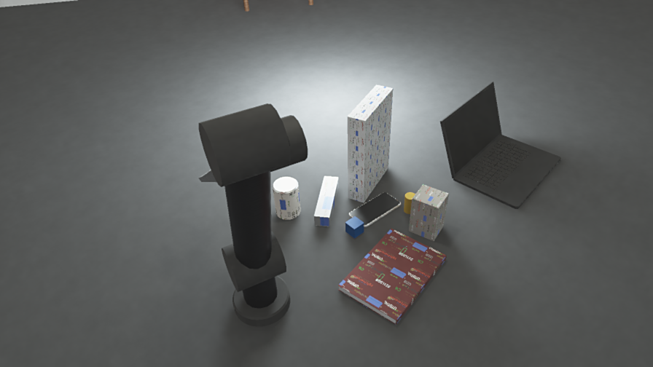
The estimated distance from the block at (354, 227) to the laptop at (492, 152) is 0.60 metres.
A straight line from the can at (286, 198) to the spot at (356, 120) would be 0.29 metres long.
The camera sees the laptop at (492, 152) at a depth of 1.60 metres.
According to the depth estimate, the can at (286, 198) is 1.34 metres from the camera.
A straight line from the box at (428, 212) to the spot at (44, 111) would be 1.63 metres long.
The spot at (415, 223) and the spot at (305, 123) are 0.68 metres apart.
